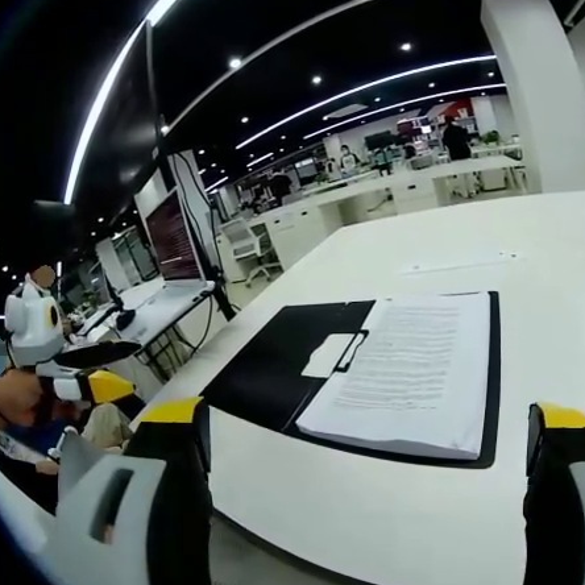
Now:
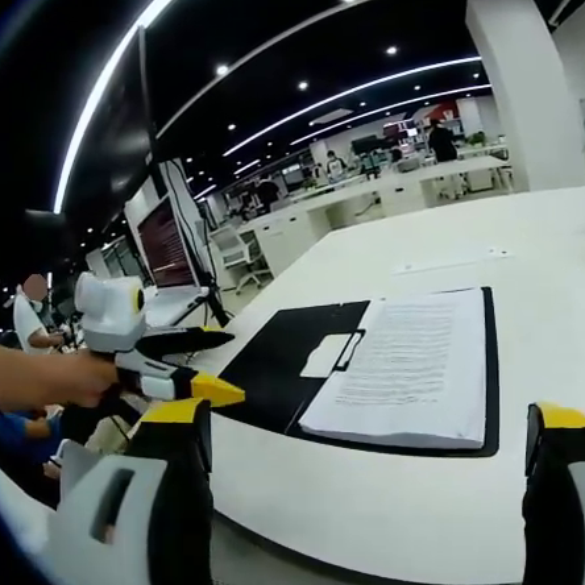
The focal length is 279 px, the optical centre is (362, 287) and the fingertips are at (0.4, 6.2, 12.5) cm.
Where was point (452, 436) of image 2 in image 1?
[447, 446]
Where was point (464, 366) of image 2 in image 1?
[466, 373]
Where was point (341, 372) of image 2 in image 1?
[342, 373]
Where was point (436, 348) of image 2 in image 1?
[439, 353]
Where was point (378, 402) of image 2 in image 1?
[377, 406]
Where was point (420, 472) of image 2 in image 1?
[417, 479]
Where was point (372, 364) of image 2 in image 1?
[373, 366]
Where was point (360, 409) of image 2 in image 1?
[358, 412]
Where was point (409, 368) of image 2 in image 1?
[410, 372]
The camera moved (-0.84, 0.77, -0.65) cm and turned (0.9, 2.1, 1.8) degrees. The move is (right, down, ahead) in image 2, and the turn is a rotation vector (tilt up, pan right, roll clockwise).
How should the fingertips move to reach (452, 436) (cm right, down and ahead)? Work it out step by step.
In image 1: (447, 446)
Lens distortion: too large to triangulate
Depth: about 23.2 cm
Right of the camera: about 8.7 cm
Down from the camera: about 14.3 cm
From the fingertips = (right, down, depth) - fingertips = (8.7, 14.3, 23.2) - (0.4, 6.2, 12.5) = (8.3, 8.1, 10.7) cm
Would closing now pinch that exact spot? no
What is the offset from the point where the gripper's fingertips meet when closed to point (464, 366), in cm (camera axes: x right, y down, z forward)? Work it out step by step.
In image 1: (466, 373)
Lens distortion: small
Corrected for the turn = (466, 373) rotated by (-0.9, -2.1, -1.8) degrees = (458, 374)
Disparity in y = 374 - 366 = 8 px, too small to triangulate
Depth: about 31.2 cm
Right of the camera: about 12.3 cm
Down from the camera: about 9.6 cm
From the fingertips = (right, down, depth) - fingertips = (12.3, 9.6, 31.2) - (0.4, 6.2, 12.5) = (11.9, 3.4, 18.7) cm
Would closing now pinch that exact spot? no
